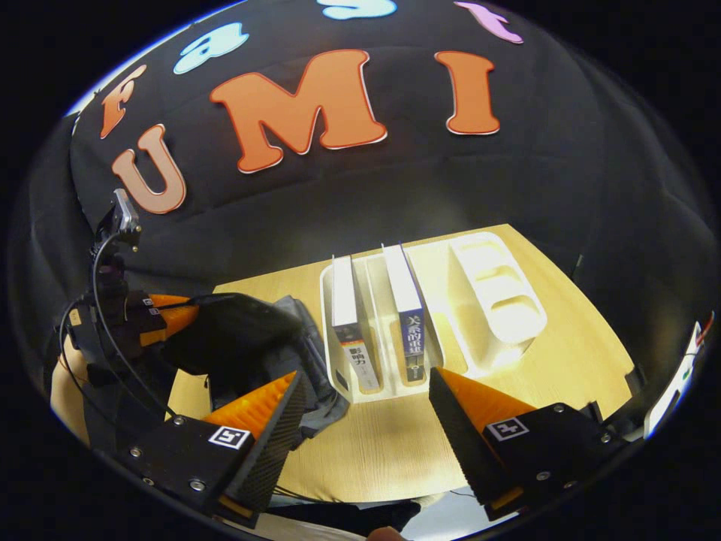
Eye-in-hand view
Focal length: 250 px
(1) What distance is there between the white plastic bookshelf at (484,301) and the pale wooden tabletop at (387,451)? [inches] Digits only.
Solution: 13
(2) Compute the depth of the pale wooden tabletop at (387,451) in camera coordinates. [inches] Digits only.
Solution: 11
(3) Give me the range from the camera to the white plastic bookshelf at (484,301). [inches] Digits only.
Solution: 13
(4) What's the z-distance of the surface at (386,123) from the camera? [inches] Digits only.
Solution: 17
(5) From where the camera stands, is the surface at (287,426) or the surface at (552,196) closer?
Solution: surface at (287,426)
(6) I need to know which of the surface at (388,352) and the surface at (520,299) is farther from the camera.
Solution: surface at (388,352)
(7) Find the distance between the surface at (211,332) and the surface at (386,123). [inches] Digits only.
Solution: 22
